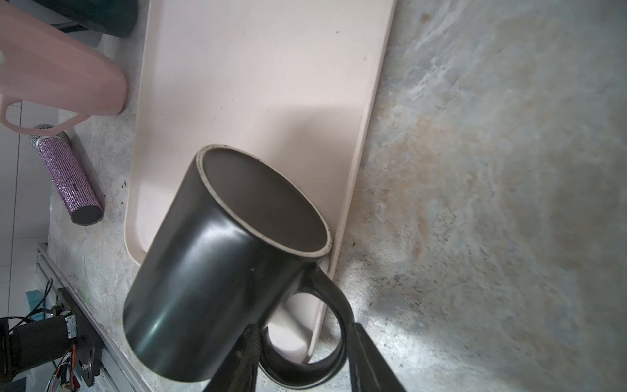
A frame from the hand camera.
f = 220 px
1. Turn the photo upside down with a half-turn. Is the glittery purple microphone then to the left or right of the black mug?
a: left b: right
b
2. If this photo were printed on thin paper, held up to a light and viewed from the back, on which side would the handle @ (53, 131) be: right or left?
a: left b: right
b
3. To list the glittery purple microphone ahead of the black mug when naming things across the image from one edge to the other, which edge, right or left, do you begin at?
a: right b: left
b
4. First claim: the black mug is not nearer the camera than the glittery purple microphone. Second claim: the glittery purple microphone is not nearer the camera than the black mug. Which is mistaken, the first claim or the second claim?
a: the first claim b: the second claim
a
